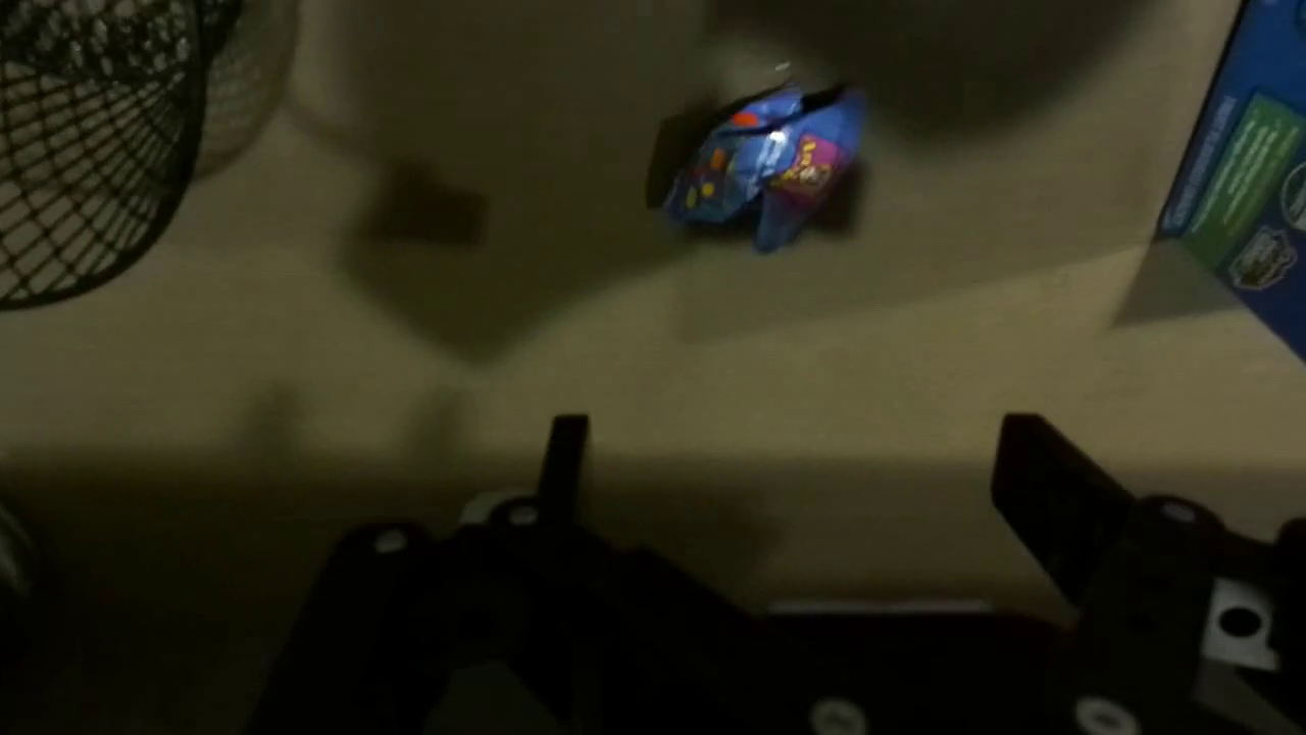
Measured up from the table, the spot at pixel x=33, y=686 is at 1 inch.
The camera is 11 inches above the table.
